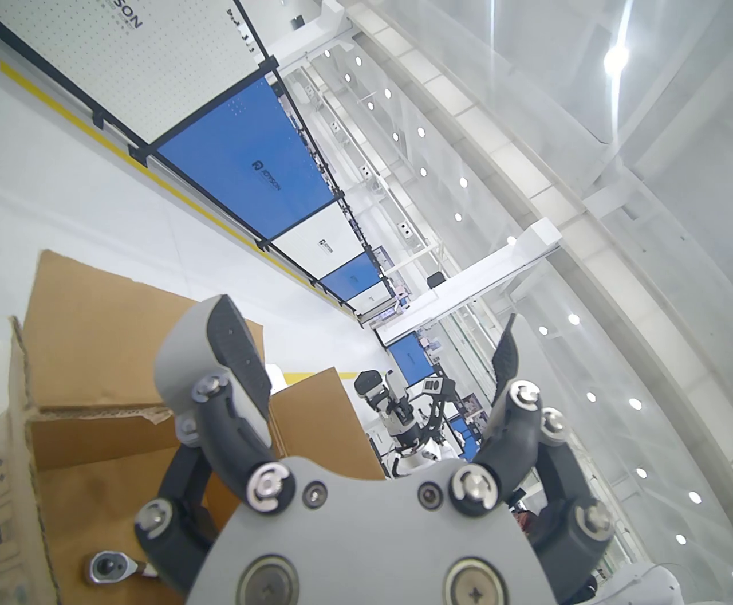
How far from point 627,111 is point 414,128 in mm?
5733

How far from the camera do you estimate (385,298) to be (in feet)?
20.614

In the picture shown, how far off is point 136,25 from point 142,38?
6.4 cm

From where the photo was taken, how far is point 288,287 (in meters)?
3.326

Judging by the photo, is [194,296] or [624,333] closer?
[194,296]

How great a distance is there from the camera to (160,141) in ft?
6.060

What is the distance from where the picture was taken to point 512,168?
20.211ft

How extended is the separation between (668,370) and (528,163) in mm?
5151

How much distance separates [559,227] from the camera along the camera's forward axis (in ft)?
18.845

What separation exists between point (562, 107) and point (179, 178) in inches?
261.92

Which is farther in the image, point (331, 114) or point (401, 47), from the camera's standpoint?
point (331, 114)

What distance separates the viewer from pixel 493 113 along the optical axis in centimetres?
649.4

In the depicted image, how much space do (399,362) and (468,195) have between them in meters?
5.054

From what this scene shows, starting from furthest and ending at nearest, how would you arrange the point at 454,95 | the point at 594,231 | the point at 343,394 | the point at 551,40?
the point at 454,95 → the point at 594,231 → the point at 551,40 → the point at 343,394

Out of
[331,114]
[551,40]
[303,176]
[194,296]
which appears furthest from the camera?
[331,114]

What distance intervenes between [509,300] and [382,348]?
4388 millimetres

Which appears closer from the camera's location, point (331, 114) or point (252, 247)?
point (252, 247)

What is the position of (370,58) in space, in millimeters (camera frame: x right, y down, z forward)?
(-141, -7833, 8453)

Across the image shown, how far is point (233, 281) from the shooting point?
2.227 meters

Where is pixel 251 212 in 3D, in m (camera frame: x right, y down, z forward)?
(-1.233, -0.906, 2.726)

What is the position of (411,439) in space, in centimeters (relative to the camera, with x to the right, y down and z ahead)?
(6.5, 23.6, 46.8)

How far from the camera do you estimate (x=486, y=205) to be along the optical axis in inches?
286.45

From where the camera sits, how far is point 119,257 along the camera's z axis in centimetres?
129.7
